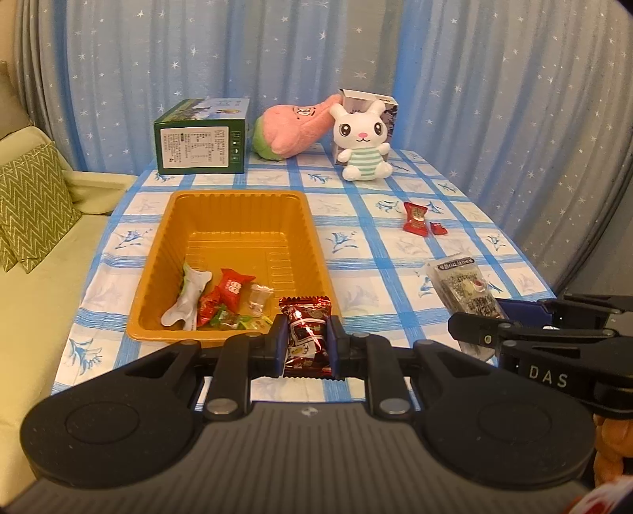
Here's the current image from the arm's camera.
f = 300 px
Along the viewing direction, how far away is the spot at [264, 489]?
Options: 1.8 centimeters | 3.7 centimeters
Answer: 3.7 centimeters
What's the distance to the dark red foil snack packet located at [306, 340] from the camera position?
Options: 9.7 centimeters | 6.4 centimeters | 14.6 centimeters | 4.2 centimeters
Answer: 14.6 centimeters
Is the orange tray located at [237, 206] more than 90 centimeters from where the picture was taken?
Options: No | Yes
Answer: No
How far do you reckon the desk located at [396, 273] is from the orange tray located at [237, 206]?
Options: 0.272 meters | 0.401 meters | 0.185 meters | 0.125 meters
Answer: 0.272 meters
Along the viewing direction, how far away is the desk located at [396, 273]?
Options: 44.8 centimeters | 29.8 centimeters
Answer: 44.8 centimeters
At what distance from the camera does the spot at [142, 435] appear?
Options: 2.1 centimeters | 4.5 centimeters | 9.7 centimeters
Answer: 4.5 centimeters
